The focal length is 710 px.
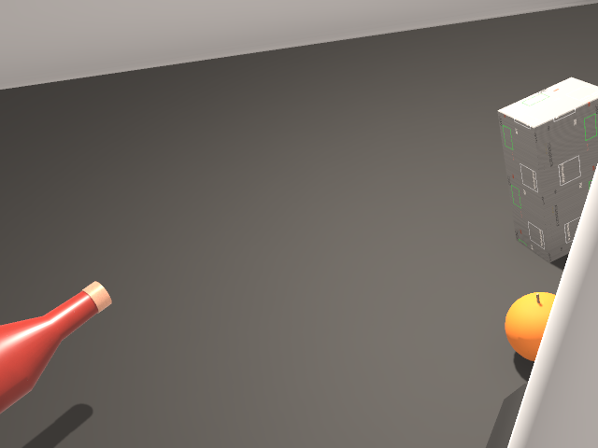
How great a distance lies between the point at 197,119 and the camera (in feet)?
4.761

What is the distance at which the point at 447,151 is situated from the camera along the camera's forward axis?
105.2 cm

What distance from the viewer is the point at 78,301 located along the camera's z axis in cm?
73.4

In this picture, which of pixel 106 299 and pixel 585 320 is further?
pixel 106 299

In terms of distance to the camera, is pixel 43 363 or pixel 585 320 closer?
pixel 585 320

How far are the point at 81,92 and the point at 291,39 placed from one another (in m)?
1.721

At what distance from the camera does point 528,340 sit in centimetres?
63.9

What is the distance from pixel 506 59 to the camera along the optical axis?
1.268 metres

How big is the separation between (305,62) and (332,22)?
1.365 m

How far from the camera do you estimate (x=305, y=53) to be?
160.4 centimetres

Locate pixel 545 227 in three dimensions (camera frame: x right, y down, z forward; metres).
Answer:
(0.264, 0.004, 0.757)

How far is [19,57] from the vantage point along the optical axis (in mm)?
303

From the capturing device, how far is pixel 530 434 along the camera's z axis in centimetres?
30.0

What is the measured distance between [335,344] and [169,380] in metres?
0.193

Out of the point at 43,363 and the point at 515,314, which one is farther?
the point at 43,363

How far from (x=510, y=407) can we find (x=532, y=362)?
30.5 centimetres

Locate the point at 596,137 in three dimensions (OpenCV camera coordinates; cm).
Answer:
(30.7, -8.9, 72.9)
